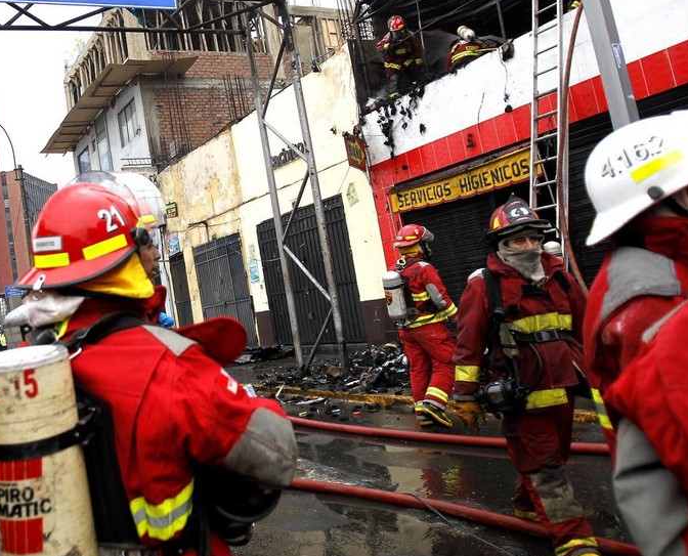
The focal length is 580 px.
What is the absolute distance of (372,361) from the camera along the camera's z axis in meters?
9.21

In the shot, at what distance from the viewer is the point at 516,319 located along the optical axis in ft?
10.4

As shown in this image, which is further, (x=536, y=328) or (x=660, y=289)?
(x=536, y=328)

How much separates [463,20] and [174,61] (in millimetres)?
10724

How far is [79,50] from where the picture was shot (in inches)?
879

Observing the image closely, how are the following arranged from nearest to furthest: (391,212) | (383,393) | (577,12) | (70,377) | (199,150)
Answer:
(70,377) → (577,12) → (383,393) → (391,212) → (199,150)

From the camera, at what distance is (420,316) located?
6205 mm

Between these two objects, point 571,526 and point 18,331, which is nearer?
point 571,526

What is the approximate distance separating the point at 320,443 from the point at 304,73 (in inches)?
322

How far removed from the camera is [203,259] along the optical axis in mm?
15796

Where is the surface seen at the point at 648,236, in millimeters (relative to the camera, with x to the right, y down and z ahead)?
(858, -118, 1629)

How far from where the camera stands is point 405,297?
6.30m

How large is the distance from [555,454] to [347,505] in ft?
5.83

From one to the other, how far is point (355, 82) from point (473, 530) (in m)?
8.38

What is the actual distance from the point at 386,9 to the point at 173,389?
1031cm

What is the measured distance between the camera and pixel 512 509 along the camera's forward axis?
12.4ft

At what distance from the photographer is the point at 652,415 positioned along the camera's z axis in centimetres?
100

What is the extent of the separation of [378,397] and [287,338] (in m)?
6.15

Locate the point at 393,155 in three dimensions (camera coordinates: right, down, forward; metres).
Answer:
(0.84, -2.07, 9.79)

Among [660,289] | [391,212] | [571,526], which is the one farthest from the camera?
[391,212]

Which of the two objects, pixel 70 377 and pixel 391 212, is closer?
pixel 70 377

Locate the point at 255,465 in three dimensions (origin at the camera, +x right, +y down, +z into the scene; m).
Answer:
(-0.22, 0.46, 1.41)

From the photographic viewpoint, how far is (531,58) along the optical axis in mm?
7641
